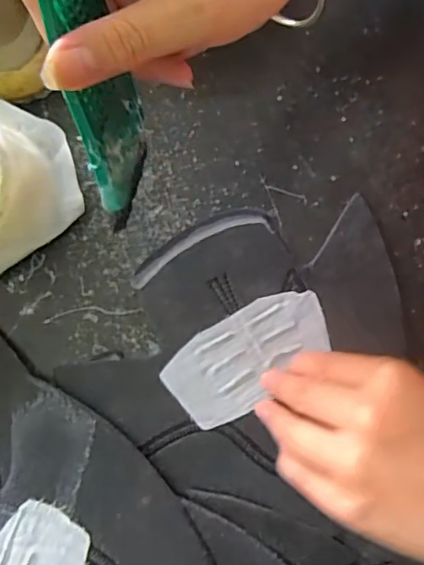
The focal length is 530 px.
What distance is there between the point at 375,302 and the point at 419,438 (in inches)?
4.16

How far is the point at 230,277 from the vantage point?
318mm

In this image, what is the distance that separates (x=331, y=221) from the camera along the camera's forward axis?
318 mm

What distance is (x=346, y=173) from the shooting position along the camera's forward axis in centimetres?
32.2

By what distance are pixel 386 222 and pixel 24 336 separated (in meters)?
0.223

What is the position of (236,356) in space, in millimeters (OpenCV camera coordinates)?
(16, 40, 308)

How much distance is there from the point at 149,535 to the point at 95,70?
0.221 meters

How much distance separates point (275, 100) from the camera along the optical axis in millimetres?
338

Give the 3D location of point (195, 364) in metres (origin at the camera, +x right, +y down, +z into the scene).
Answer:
(-0.007, 0.044, 0.309)

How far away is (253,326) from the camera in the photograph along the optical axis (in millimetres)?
310

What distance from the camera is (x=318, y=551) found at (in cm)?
28.3

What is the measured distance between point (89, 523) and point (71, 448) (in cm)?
3.7

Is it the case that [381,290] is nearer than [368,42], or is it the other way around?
[381,290]

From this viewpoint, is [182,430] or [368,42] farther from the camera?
[368,42]

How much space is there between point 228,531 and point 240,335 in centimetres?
9.7

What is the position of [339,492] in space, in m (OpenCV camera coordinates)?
(0.055, 0.087, 0.230)

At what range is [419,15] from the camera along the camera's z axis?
337 mm

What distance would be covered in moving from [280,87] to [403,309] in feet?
0.538

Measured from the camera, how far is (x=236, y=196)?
0.330 m

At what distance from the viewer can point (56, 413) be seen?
0.307m
